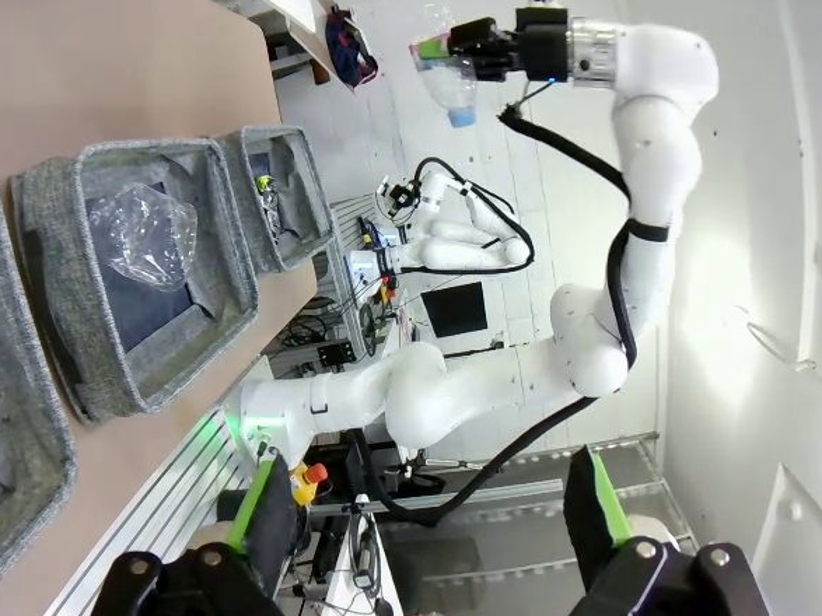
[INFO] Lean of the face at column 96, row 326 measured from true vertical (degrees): 6 deg
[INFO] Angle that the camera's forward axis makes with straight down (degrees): 83 deg
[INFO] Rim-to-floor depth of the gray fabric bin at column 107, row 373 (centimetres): 7.7 cm
